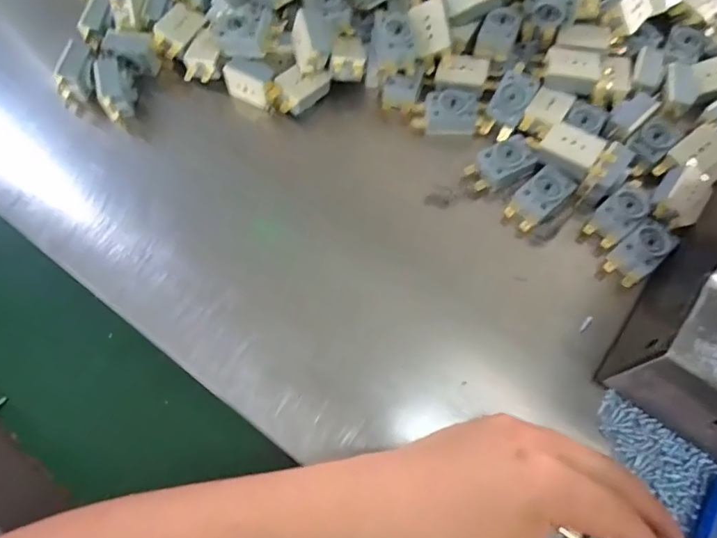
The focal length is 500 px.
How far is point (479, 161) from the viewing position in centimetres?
36.3

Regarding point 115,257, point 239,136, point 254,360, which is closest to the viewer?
point 254,360

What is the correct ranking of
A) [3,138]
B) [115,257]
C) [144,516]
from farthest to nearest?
1. [3,138]
2. [115,257]
3. [144,516]

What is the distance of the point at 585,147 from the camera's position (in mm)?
348

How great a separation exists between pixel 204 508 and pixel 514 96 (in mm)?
337

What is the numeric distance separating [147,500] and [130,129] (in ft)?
0.910

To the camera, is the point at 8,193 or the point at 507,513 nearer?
the point at 507,513

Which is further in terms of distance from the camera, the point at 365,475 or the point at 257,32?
the point at 257,32

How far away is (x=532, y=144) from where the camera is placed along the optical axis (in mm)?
365

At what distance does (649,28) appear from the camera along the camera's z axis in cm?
40.3

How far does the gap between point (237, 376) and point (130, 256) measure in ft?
0.399

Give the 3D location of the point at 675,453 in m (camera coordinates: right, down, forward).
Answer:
(0.186, 0.108, 0.295)

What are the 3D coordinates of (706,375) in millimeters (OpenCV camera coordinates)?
(164, 50, 237)

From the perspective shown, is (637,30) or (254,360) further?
(637,30)

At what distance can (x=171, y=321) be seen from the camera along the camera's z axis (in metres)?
0.323

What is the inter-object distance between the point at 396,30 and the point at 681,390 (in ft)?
0.992

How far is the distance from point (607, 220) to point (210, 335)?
277mm

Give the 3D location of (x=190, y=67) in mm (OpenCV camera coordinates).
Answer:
(-132, -158, 394)

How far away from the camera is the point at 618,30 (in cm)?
38.5

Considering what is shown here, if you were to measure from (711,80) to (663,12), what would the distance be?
0.072 meters

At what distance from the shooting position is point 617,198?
1.134ft

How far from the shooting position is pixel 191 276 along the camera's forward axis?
0.343 metres

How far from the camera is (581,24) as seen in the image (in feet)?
1.280
